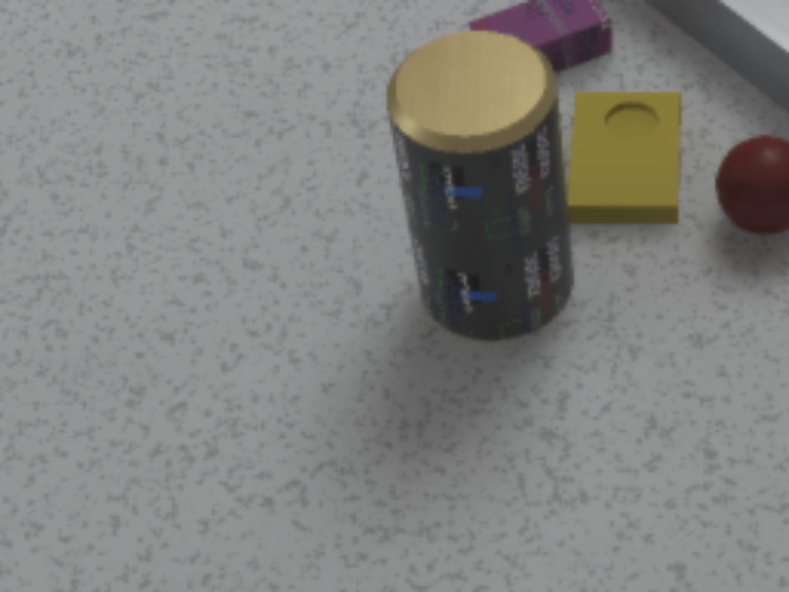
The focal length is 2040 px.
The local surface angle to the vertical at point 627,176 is 90°.
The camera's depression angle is 49°.
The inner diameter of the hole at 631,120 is 24 millimeters.
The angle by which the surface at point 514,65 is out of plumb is 90°.
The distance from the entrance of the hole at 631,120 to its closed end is 4 millimeters.
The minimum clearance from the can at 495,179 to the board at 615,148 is 13 millimeters.
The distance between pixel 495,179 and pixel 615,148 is 141 millimeters.
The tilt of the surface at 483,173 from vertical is 0°.
